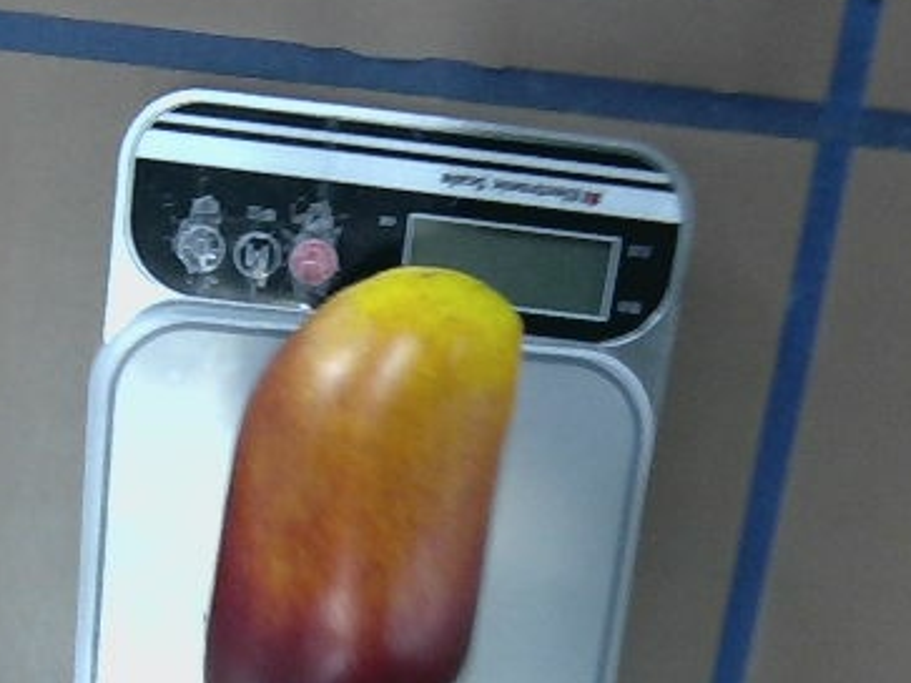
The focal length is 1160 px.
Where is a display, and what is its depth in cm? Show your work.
Pixel: (510, 264)
Opposite edges: (402, 255), (614, 281)
Apparent size = √((614 − 402)² + (281 − 255)²) = 214 px
Real size ≈ 5.5 cm
Distance = focal length × real size ÷ apparent size = 1160 × 5.5 ÷ 214 = 29.8 cm
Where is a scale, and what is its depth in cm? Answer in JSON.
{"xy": [570, 611], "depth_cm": 30.7}
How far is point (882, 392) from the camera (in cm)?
32.7
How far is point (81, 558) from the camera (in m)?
0.329
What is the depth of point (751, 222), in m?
0.317
